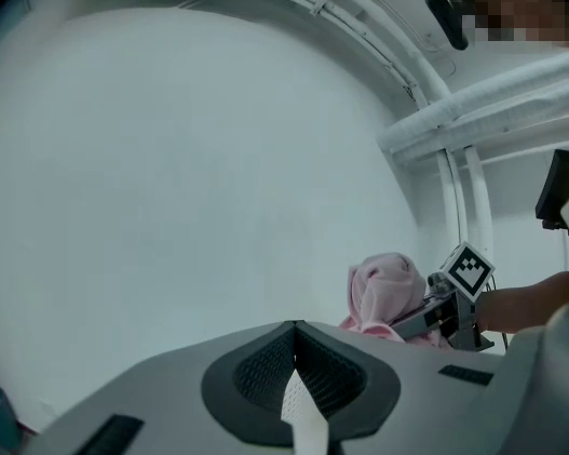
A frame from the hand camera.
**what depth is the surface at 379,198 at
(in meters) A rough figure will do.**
Approximately 0.84 meters.

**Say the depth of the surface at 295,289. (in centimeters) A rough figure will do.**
Approximately 55 centimeters.

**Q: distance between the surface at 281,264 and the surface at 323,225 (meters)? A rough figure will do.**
Approximately 0.24 meters.

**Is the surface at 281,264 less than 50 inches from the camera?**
Yep.

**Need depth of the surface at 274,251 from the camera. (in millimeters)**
Approximately 537 millimeters.

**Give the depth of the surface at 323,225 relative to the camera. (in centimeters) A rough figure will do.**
Approximately 64 centimeters.

